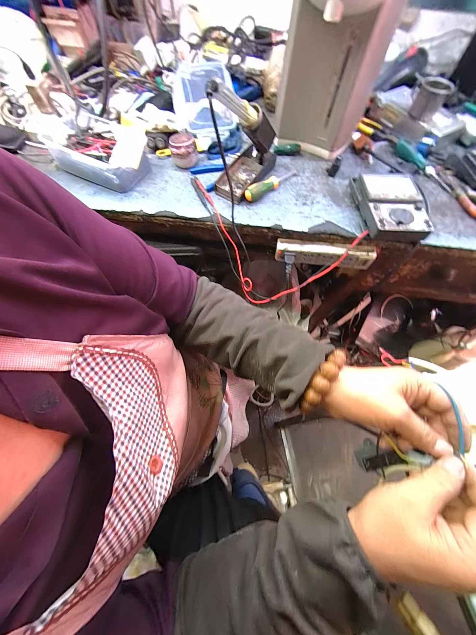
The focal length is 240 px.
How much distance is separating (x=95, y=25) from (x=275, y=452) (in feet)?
4.777

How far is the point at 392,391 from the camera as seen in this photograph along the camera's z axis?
24.7 centimetres

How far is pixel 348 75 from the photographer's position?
472 millimetres

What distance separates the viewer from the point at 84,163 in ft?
1.616

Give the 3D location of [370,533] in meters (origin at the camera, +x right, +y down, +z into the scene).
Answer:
(0.119, 0.194, 0.213)

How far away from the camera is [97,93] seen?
0.642m

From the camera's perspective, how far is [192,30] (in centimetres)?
74.8

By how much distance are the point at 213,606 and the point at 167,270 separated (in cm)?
36.6

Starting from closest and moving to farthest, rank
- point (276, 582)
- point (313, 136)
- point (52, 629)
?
point (52, 629), point (276, 582), point (313, 136)

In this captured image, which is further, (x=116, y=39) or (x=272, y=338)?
(x=116, y=39)

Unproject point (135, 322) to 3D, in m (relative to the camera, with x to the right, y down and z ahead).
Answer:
(-0.103, 0.005, 0.238)

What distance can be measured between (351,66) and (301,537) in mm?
756

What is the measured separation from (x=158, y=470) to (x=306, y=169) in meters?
0.667

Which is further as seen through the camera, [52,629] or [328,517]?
[328,517]

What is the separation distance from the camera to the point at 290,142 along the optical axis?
1.957ft

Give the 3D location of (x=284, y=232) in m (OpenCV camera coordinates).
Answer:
(0.100, -0.181, 0.505)

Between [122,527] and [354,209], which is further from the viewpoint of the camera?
[354,209]

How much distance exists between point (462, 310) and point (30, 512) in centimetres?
144.6

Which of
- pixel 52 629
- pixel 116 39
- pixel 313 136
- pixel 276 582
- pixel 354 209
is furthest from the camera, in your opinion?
pixel 116 39

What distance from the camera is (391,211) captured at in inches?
18.48

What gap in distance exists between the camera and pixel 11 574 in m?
0.146

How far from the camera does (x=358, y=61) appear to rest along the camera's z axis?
0.452 metres

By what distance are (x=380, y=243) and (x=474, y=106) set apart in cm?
56.0
